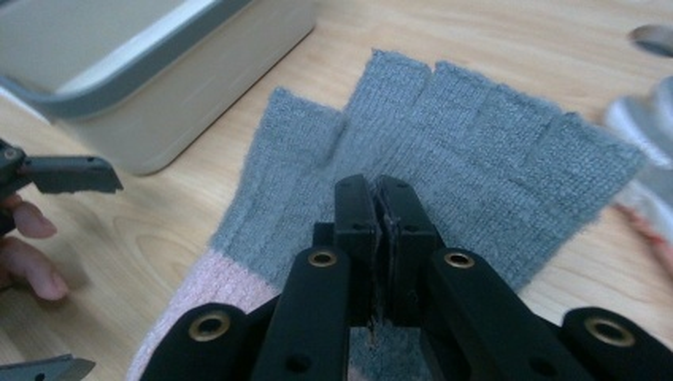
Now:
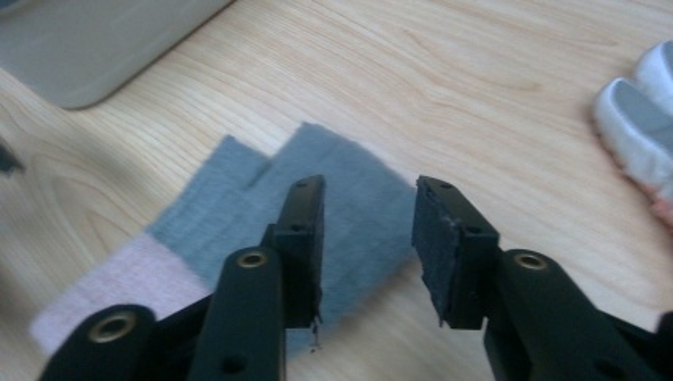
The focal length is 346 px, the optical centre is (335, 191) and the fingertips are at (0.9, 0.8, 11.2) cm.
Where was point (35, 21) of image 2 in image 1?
[131, 111]
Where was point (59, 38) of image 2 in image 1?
[144, 121]
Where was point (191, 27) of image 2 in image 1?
[235, 98]
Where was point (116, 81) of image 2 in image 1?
[179, 149]
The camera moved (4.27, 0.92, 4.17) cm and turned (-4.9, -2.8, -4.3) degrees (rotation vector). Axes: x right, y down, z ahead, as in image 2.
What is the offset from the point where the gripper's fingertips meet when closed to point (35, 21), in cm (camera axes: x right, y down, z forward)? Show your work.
Match in image 1: (131, 111)
Lens distortion: small
Without the rotation = (131, 111) rotated by (4.9, 2.8, 4.3) degrees = (156, 67)
Shift in x = 156 - 35 = 121 px
Pixels from centre = 156 - 335 = -179 px
Depth = (focal length * move right - pixels from centre * move ahead) / shift = (346 * 4.27 - (-179) * 4.17) / 121 = (1477.42 - (-746.43)) / 121 = 2223.85 / 121 = 18.4 cm
Right of the camera ≈ -16.1 cm
Down from the camera ≈ -9.1 cm
Offset = (right, down, depth) - fingertips = (-16.1, -9.1, 18.4) - (0.9, 0.8, 11.2) = (-17.0, -9.9, 7.2) cm
Between the fingers? no
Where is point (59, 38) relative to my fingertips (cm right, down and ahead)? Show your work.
Match in image 1: (144, 121)
Lens distortion: small
Without the rotation = (144, 121) rotated by (4.9, 2.8, 4.3) degrees = (168, 78)
Shift in x = 168 - 59 = 109 px
Pixels from centre = 168 - 335 = -167 px
Depth = (focal length * move right - pixels from centre * move ahead) / shift = (346 * 4.27 - (-167) * 4.17) / 109 = (1477.42 - (-696.39)) / 109 = 2173.81 / 109 = 19.9 cm
Right of the camera ≈ -16.0 cm
Down from the camera ≈ -8.9 cm
Offset = (right, down, depth) - fingertips = (-16.0, -8.9, 19.9) - (0.9, 0.8, 11.2) = (-16.9, -9.7, 8.7) cm
Between the fingers? no
